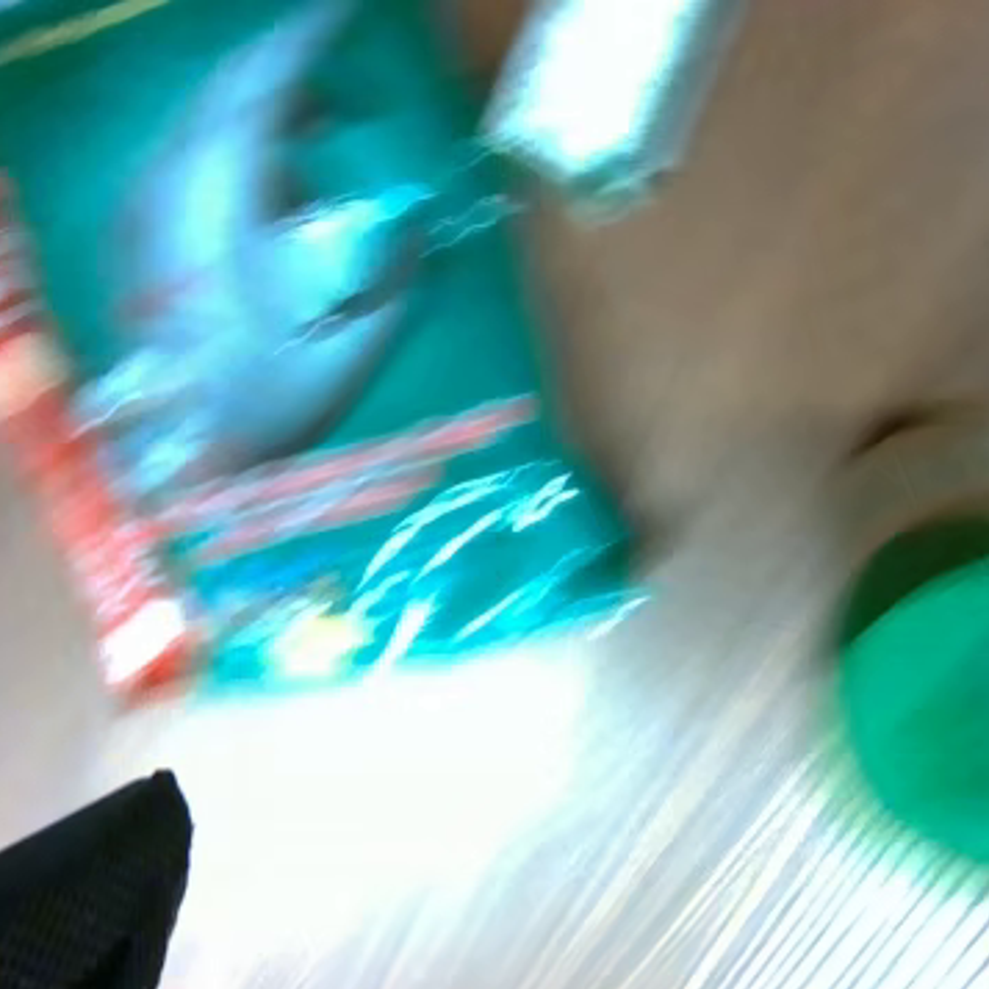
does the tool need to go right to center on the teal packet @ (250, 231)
No
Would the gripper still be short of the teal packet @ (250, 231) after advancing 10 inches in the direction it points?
No
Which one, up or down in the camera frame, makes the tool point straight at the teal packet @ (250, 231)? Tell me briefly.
Up, in the image.
